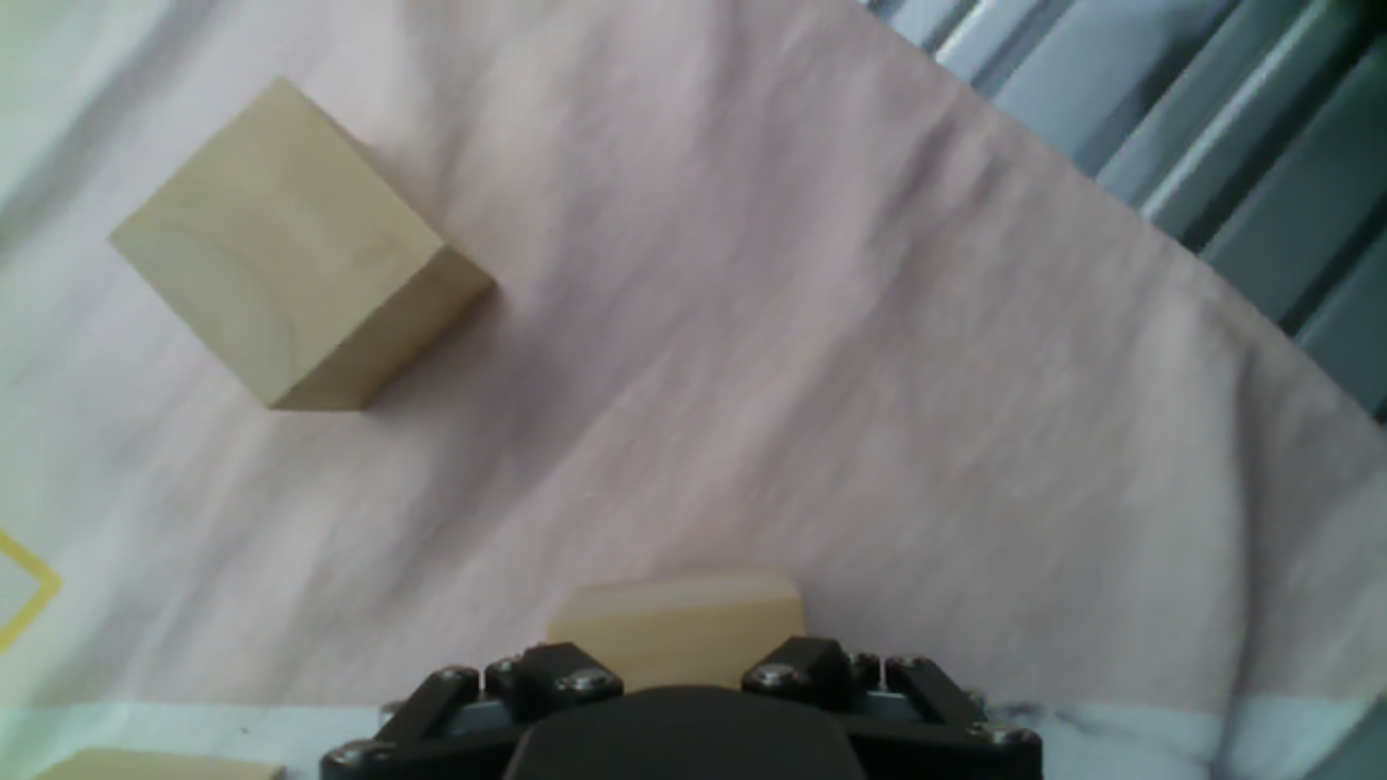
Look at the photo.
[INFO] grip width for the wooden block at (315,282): 8 centimeters.
